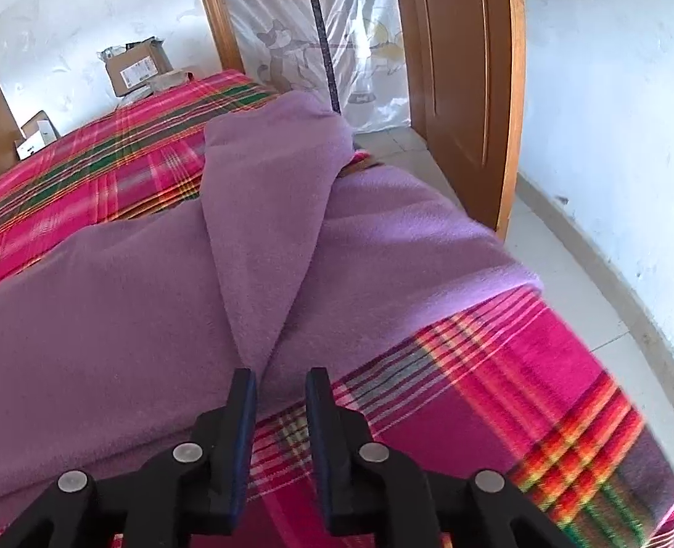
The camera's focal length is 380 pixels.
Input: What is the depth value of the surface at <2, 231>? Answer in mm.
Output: Around 290 mm.
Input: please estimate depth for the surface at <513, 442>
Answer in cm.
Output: Around 11.6 cm.
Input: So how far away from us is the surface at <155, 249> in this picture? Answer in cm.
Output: Around 18.7 cm.
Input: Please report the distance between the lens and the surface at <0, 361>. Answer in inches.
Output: Around 5.6 in.
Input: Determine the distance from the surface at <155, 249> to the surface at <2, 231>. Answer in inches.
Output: Around 11.2 in.
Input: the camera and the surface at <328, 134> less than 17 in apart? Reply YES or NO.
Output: YES.
